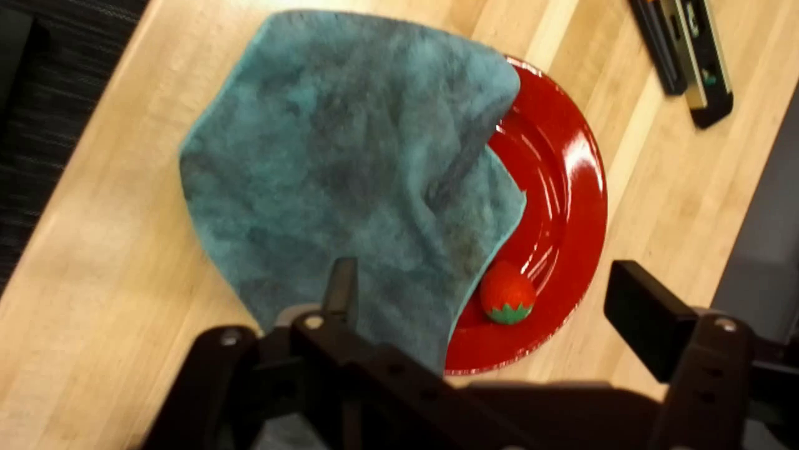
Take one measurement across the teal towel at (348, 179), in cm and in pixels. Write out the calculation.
True size ≈ 26.0 cm
Edge pixels: (185, 141), (519, 219)
Size in the image = √((519 − 185)² + (219 − 141)²) = 343 px
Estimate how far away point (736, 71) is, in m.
0.479
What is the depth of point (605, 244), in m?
0.436
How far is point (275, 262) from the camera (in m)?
0.271
